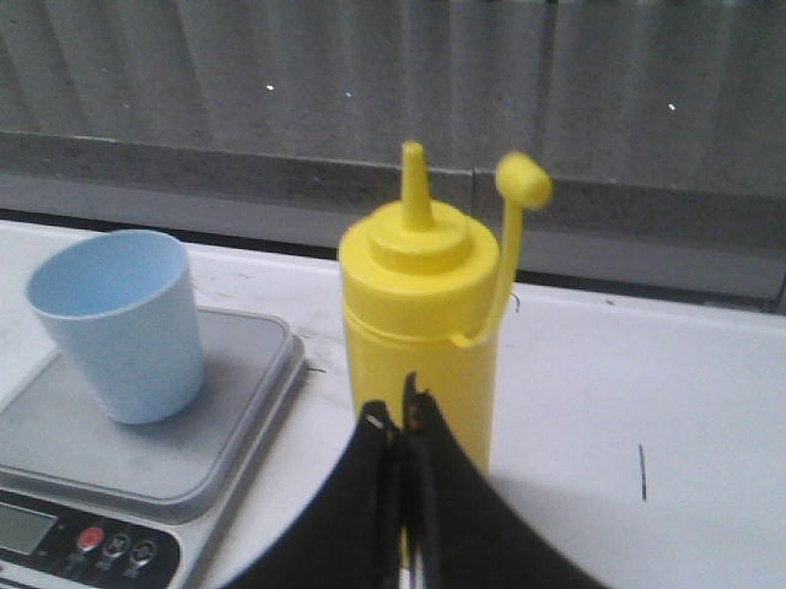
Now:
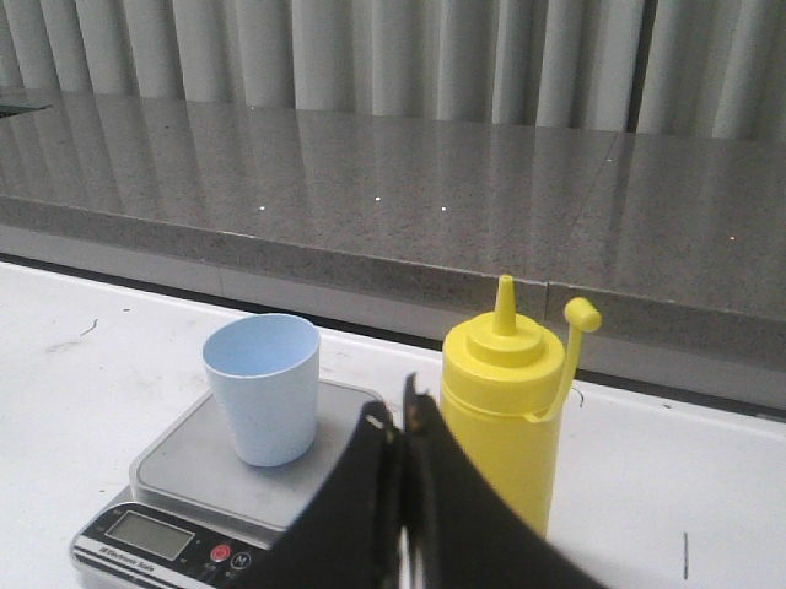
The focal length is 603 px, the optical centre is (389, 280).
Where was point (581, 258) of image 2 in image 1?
[509, 140]
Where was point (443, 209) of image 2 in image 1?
[349, 94]
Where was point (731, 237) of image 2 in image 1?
[670, 105]
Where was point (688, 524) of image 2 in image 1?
[642, 435]
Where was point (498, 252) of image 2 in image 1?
[414, 139]
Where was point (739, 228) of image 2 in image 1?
[677, 96]
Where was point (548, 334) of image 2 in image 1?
[475, 225]
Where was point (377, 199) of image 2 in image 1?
[269, 87]
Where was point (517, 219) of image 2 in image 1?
[435, 101]
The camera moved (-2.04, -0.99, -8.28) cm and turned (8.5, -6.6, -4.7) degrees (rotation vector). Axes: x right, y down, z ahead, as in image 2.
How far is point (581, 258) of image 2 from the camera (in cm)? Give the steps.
In image 1: (509, 140)
Lens distortion: small
Without the rotation = (509, 140) rotated by (-8.5, 6.6, 4.7) degrees = (587, 242)
Disparity in y = 242 - 258 = -16 px
Pixels from centre = 242 - 280 = -38 px
Depth = (focal length * move down - pixels from centre * move ahead) / disparity = (603 * (-0.99) - (-38) * (-8.28)) / (-16) = (-596.97 - 314.64) / (-16) = -911.61 / (-16) = 57.0 cm
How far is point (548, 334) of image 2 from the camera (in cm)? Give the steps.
In image 1: (475, 225)
Lens distortion: small
Without the rotation = (475, 225) rotated by (-8.5, 6.6, 4.7) degrees = (548, 325)
Disparity in y = 325 - 334 = -9 px, too small to triangulate
Depth ~ 31.0 cm
